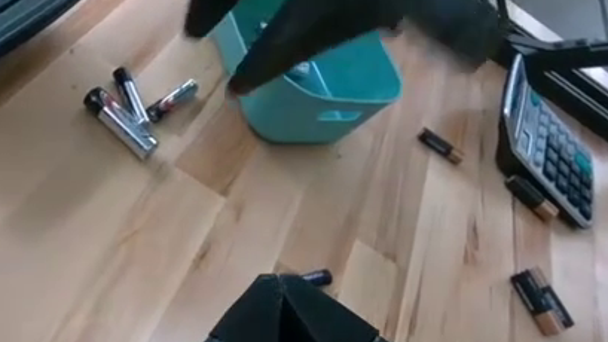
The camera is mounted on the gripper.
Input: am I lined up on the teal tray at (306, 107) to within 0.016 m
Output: No.
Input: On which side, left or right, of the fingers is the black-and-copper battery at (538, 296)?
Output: Right.
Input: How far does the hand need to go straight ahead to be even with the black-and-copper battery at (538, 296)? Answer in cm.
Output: 21.4 cm.
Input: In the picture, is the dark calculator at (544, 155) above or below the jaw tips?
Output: Above.
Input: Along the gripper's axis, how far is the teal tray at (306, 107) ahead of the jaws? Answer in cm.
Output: 20.6 cm.
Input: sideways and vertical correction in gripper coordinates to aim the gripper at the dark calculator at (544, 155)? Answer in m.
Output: 0.265 m right and 0.042 m down.
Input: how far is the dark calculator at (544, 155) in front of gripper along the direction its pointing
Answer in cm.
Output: 33.1 cm.
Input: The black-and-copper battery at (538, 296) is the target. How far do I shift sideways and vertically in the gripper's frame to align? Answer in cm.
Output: 20.9 cm right and 12.1 cm down.
